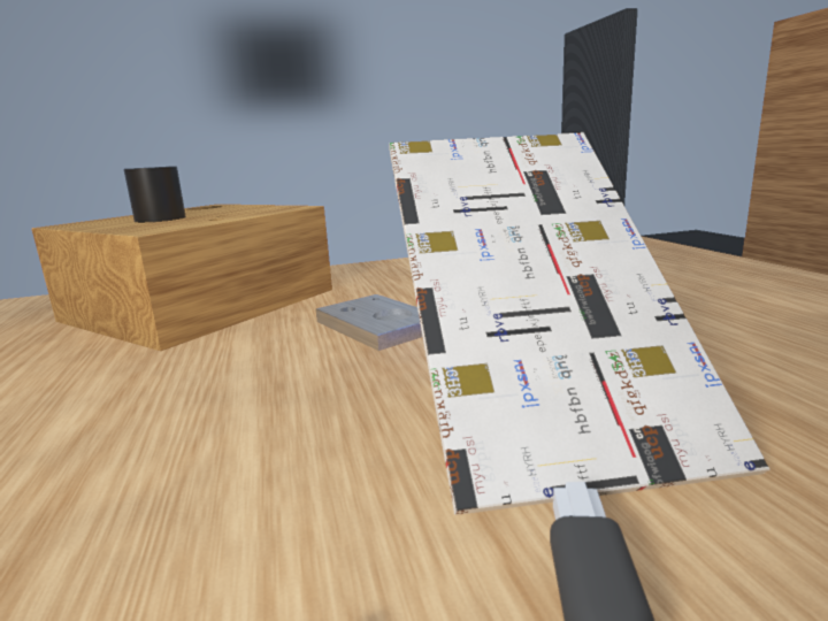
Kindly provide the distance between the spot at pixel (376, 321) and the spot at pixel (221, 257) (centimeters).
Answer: 10.9
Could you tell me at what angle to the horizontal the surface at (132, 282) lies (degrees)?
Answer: 90
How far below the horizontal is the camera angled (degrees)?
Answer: 17
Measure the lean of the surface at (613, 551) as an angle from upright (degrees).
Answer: 86
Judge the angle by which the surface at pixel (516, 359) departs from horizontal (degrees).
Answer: 36
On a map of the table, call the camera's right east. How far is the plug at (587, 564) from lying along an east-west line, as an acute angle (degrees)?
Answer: 83
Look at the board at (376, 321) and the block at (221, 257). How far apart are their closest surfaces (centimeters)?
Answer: 4.7
